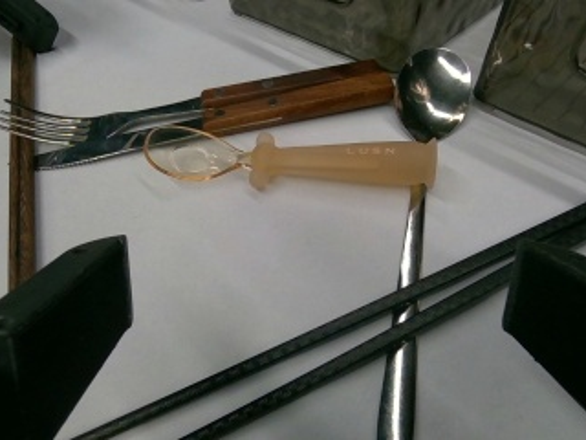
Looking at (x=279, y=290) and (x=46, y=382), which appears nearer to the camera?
(x=46, y=382)

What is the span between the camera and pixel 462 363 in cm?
12.8

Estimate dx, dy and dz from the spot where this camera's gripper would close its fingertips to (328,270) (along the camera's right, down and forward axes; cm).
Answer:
(0.9, 1.2, 3.8)

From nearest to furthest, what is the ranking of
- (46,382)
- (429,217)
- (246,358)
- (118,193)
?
1. (46,382)
2. (246,358)
3. (429,217)
4. (118,193)

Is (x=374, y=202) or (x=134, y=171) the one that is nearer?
(x=374, y=202)

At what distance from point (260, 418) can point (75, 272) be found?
79 millimetres

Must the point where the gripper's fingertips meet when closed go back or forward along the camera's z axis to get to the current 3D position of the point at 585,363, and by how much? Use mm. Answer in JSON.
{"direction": "back", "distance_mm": 38}

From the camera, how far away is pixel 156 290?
0.494ft

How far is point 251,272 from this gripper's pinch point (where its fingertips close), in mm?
46

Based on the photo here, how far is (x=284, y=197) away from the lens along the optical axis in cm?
17.5

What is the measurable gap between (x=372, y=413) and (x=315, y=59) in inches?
7.62

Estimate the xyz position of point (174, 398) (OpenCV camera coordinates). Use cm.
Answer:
(-3.8, 5.7, 12.5)

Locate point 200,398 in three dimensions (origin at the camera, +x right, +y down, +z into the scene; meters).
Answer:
(-0.030, 0.057, 0.126)

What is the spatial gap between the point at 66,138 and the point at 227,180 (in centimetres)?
9.8

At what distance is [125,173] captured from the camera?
7.57 inches

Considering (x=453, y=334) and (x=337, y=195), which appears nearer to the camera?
(x=453, y=334)

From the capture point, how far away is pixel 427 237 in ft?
0.520

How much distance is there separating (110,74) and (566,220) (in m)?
0.259

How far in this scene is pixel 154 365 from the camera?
5.22 inches

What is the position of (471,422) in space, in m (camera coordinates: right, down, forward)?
(0.052, 0.059, 0.117)

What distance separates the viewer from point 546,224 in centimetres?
15.3

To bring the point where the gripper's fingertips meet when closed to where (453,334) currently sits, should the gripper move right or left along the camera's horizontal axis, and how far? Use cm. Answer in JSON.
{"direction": "right", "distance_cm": 4.9}

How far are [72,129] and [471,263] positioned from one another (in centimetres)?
20.8

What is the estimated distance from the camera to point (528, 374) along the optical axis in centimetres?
12.5

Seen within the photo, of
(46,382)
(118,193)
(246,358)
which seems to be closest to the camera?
(46,382)

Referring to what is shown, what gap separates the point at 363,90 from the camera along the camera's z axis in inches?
7.88

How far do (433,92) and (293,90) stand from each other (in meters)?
0.068
